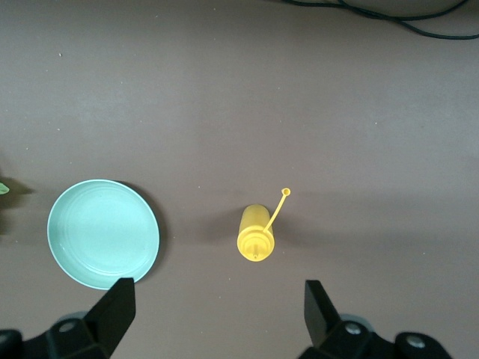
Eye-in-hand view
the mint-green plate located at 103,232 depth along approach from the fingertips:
13.8 inches
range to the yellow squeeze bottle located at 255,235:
14.3 inches
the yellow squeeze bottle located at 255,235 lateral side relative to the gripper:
Right
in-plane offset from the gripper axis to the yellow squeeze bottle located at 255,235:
1.2 inches to the right and 1.3 inches down
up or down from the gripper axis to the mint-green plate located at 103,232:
Down
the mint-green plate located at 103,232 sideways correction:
9.2 inches to the left
